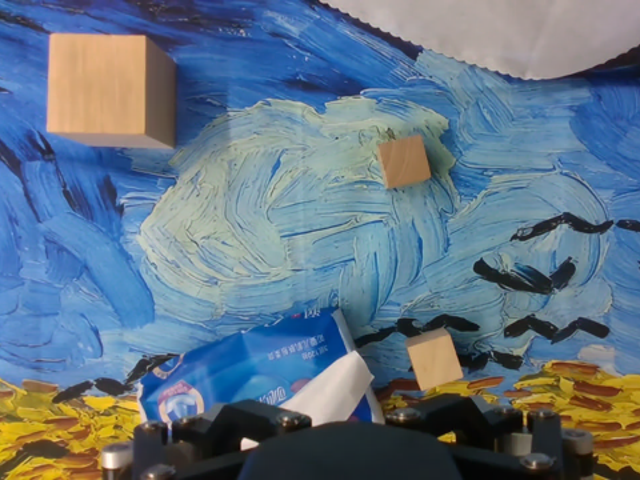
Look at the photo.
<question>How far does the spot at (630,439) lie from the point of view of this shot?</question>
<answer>41.6 cm</answer>
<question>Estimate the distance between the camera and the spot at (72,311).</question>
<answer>43.2 cm</answer>
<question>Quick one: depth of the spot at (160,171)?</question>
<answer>42.7 cm</answer>
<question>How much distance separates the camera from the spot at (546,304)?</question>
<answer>41.8 cm</answer>
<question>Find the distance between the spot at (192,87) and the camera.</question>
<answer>42.6 cm</answer>
